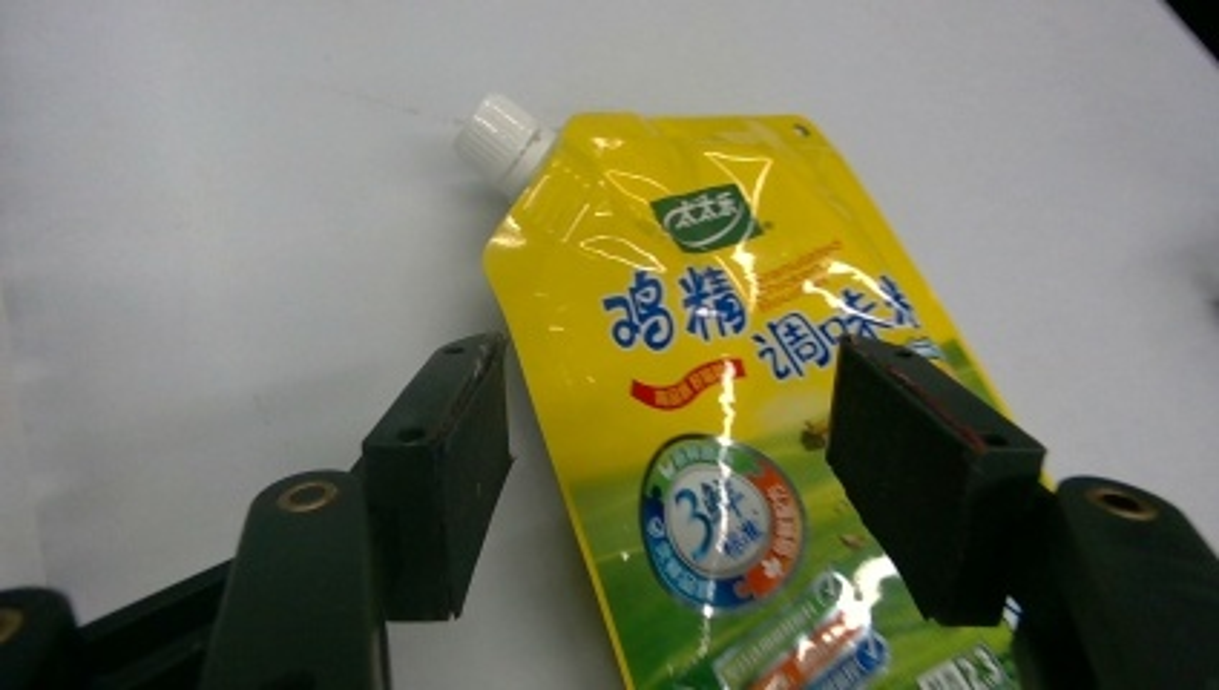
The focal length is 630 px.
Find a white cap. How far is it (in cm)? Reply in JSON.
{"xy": [501, 142], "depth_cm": 17.3}
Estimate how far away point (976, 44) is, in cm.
29.7
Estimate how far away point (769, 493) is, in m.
0.15
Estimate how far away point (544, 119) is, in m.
0.20
